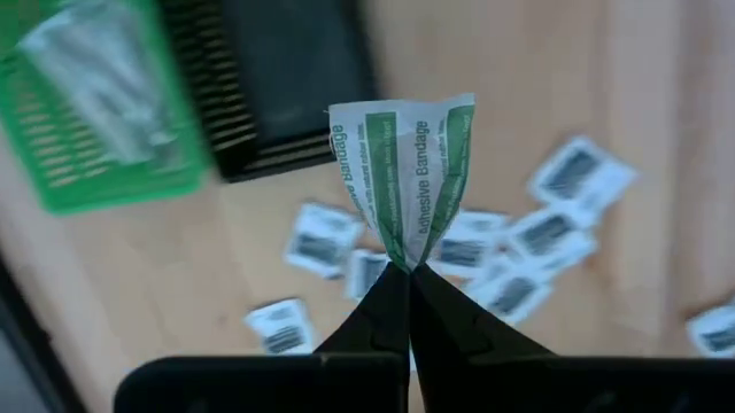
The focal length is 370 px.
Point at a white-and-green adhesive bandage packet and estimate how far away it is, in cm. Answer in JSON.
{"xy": [399, 138], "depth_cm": 9.4}
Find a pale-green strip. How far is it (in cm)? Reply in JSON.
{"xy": [379, 121], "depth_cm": 9.3}
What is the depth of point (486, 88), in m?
0.24
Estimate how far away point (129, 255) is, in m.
0.31
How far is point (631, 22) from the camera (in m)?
0.22
